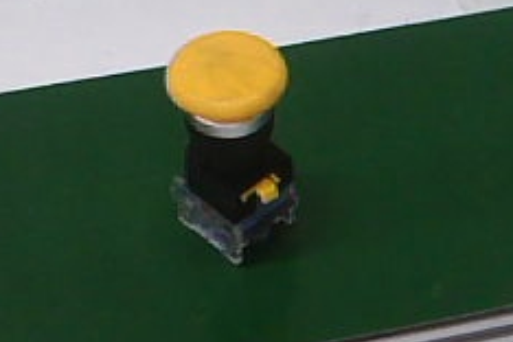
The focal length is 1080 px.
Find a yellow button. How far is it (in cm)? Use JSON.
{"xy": [226, 77], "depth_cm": 33.8}
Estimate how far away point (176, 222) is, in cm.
39.5
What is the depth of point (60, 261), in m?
0.385
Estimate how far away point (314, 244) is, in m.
0.387
